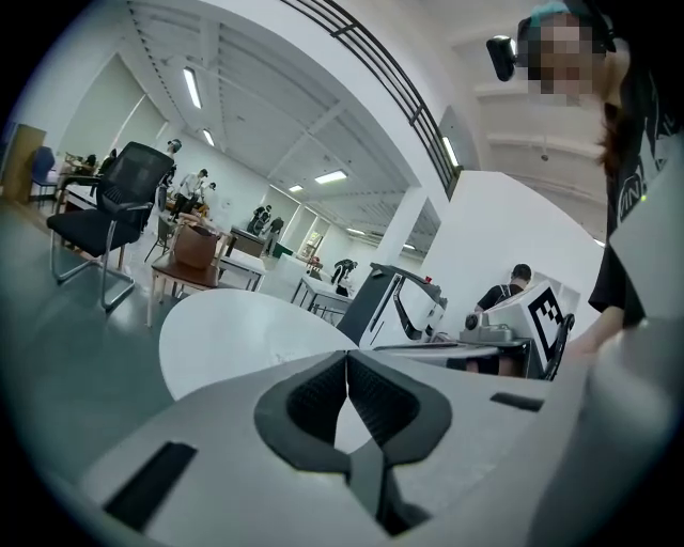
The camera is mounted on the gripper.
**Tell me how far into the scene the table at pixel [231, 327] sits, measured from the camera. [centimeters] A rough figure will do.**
It's 30 cm away.

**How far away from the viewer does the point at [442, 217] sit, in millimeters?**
It's roughly 2681 mm from the lens.

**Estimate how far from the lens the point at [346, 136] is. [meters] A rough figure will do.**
Close to 2.12 m.

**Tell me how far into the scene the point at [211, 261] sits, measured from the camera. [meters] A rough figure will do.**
The point at [211, 261] sits about 0.87 m away.

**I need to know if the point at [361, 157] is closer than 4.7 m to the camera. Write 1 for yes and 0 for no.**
1

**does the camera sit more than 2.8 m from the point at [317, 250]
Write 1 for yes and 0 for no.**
1

